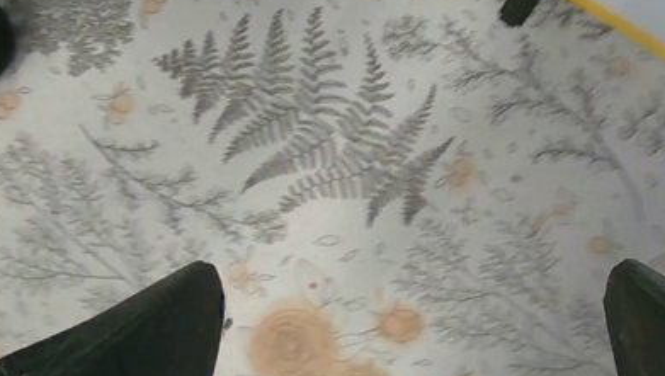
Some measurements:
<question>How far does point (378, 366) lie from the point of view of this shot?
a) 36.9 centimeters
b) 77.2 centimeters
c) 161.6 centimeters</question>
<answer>a</answer>
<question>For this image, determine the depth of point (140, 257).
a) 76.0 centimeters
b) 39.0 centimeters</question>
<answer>b</answer>
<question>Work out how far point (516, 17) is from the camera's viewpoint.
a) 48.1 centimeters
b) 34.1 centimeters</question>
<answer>b</answer>
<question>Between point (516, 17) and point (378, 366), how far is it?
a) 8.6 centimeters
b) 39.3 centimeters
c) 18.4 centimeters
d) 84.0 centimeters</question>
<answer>c</answer>
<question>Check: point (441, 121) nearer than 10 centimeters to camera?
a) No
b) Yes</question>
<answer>a</answer>
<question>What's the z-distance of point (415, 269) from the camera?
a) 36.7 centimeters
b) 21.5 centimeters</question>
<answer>a</answer>
